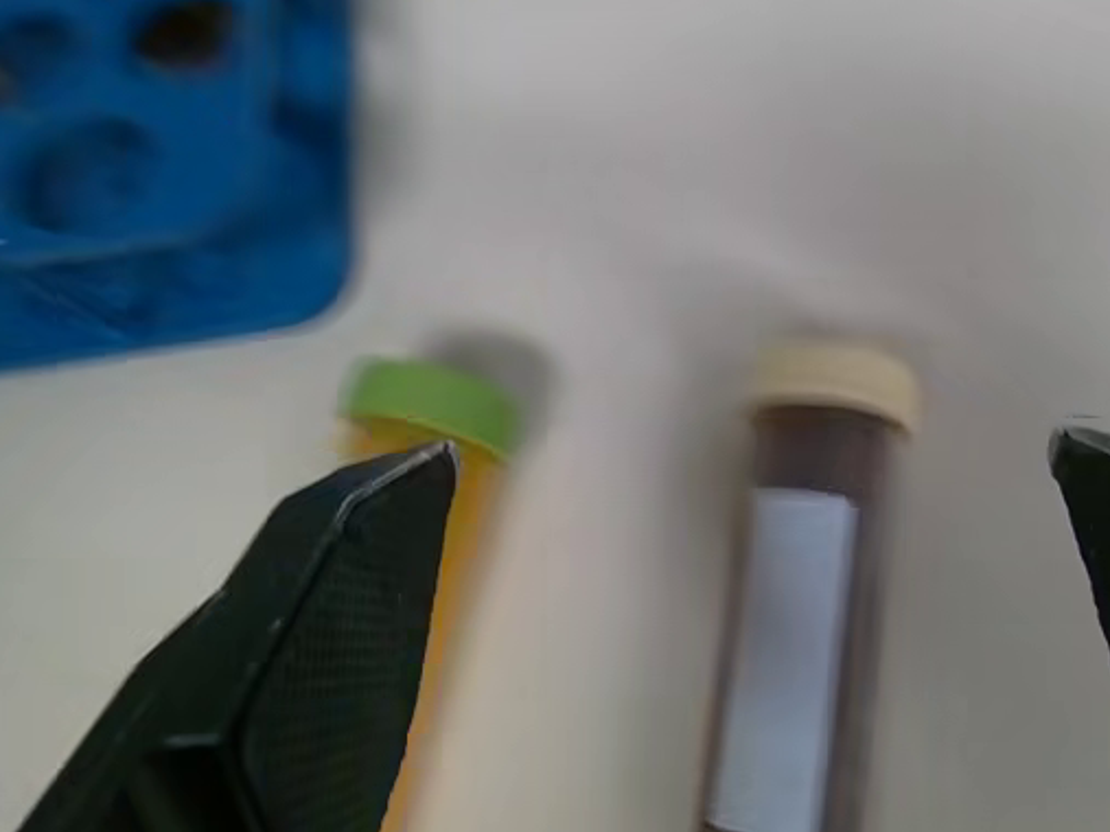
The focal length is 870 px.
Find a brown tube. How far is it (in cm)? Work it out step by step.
Pixel: (793, 651)
Opposite edges: (728, 621), (876, 640)
Size in pixels = √((876 − 728)² + (640 − 621)²) = 149 px
True size ≈ 2.5 cm
Depth = focal length × true size / size in pixels = 870 × 2.5 / 149 = 14.6 cm
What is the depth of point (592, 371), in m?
0.19
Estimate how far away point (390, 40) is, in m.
0.23
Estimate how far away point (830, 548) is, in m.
0.15
